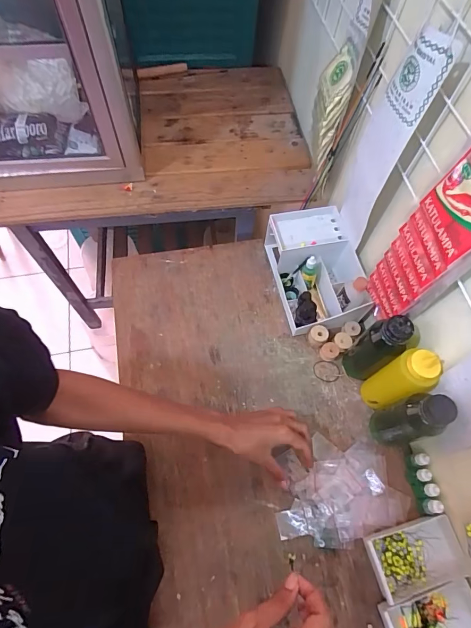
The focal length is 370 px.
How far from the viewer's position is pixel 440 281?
46.8 centimetres

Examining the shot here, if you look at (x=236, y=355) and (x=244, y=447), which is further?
(x=236, y=355)

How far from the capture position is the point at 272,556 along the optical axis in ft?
1.886

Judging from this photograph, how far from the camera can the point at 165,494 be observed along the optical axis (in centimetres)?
60.5

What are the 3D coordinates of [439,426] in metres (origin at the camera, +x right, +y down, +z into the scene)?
(0.279, 0.154, 0.501)

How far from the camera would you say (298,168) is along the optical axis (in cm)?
82.3

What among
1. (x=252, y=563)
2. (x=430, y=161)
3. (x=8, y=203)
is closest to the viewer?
(x=430, y=161)

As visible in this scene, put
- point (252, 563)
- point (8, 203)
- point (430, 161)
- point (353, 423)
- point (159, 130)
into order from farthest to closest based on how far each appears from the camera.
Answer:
point (159, 130), point (8, 203), point (353, 423), point (252, 563), point (430, 161)

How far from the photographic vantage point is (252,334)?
73.1cm

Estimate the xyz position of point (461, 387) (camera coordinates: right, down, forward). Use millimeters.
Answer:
(303, 99, 491)

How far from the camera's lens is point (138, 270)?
0.781 metres

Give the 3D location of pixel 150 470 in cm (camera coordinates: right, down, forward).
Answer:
(-14.5, 26.7, 62.5)

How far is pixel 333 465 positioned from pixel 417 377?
21.3 cm

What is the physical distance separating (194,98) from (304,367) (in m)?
0.695

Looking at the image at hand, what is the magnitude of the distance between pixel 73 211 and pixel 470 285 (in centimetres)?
70.2

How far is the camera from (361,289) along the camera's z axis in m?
0.646

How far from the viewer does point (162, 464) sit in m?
0.630

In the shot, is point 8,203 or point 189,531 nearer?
point 189,531

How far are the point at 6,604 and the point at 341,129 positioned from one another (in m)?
0.748

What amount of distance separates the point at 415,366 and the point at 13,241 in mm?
1623

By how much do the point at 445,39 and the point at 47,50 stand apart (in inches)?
21.40

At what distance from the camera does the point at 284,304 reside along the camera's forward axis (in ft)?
2.456

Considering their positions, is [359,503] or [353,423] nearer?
[359,503]
